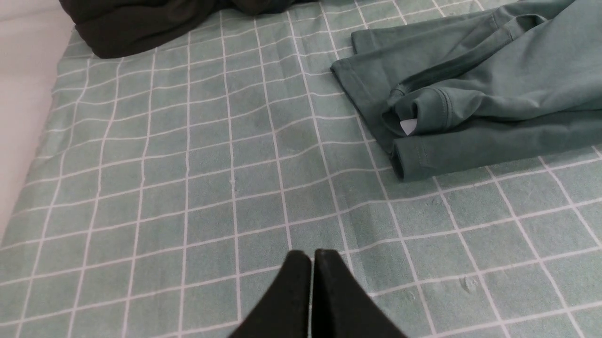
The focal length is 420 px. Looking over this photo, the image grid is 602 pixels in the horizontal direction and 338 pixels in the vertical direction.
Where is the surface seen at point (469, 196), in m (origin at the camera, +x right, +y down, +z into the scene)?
(0.145, 0.019, 0.370)

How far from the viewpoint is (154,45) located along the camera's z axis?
58.9cm

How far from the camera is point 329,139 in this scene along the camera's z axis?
1.418 feet

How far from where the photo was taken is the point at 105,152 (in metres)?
0.473

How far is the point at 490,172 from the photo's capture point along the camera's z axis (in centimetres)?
38.1

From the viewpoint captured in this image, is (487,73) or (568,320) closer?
(568,320)

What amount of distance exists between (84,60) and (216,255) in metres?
0.392

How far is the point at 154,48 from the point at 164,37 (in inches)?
0.80

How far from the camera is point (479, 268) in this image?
0.329m

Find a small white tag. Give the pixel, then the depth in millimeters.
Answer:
(408, 126), 378 millimeters

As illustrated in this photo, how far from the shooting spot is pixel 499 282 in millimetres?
320

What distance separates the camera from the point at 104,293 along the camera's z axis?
0.366m

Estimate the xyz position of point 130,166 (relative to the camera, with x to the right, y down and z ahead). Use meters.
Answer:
(-0.184, -0.008, 0.455)

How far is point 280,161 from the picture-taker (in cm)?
42.7

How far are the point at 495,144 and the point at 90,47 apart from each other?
0.540m

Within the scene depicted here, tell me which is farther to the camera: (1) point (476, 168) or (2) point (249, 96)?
(2) point (249, 96)

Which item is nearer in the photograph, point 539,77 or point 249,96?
point 539,77

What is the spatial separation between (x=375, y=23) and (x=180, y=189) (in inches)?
12.70
